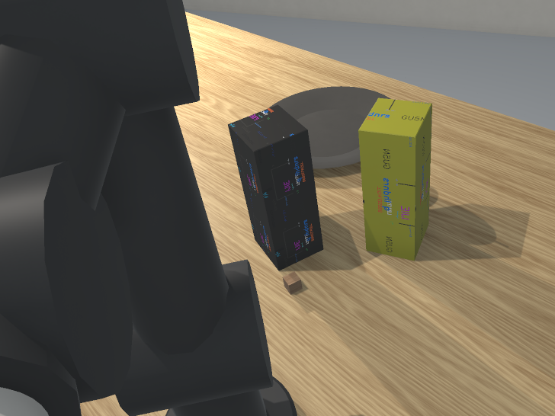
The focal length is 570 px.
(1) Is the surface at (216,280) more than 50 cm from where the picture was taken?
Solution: no
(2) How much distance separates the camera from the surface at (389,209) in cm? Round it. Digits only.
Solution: 70
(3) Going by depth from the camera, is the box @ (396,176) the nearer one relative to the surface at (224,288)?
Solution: no
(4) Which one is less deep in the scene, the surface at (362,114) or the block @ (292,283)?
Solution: block @ (292,283)
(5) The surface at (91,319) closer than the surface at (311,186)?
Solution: yes
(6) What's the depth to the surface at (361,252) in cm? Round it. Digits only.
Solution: 76
